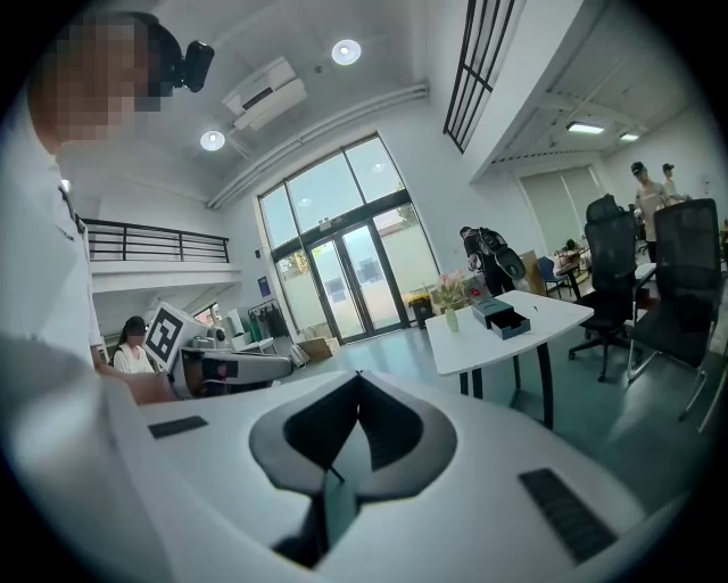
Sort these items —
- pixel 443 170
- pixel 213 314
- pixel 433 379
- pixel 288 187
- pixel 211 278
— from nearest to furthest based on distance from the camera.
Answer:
1. pixel 433 379
2. pixel 443 170
3. pixel 211 278
4. pixel 288 187
5. pixel 213 314

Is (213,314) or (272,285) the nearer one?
(272,285)

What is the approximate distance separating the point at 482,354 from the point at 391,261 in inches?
122.10

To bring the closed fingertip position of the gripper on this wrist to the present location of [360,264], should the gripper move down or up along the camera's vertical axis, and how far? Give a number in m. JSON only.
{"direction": "up", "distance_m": 0.542}

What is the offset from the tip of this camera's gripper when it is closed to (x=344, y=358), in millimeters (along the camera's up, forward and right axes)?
(-1266, 2958, -316)

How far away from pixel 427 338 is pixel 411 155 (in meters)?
3.622

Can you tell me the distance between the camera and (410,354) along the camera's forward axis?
94.10 inches

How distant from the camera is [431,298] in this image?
2851 millimetres

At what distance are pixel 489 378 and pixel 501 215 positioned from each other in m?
3.039

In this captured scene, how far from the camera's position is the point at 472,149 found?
209.8cm

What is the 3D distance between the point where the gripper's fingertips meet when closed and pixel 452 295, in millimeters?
804

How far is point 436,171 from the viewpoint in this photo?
114.06 inches

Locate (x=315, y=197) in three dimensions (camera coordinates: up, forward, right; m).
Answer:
(2.136, 3.739, -1.085)

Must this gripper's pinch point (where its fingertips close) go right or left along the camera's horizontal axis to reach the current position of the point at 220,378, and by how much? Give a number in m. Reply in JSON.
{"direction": "left", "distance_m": 0.155}

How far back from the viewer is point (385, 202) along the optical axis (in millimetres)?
3415

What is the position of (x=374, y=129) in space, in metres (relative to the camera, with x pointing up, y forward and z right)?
(3.702, 3.169, 0.314)

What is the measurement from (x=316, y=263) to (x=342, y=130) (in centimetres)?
321.3

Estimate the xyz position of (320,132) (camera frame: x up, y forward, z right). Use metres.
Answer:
(3.464, 3.015, -0.920)

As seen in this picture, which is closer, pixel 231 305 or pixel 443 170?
pixel 443 170

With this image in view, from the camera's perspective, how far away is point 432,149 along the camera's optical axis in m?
2.858

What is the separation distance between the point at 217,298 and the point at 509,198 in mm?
7690

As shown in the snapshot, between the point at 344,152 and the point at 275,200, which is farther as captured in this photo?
the point at 275,200

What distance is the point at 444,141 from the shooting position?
9.074 feet

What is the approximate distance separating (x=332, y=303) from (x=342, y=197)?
7.909 feet

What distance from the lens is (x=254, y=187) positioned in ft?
12.191

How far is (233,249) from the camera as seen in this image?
3956 mm

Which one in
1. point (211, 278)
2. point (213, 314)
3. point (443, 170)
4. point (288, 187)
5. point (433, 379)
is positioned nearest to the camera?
point (433, 379)
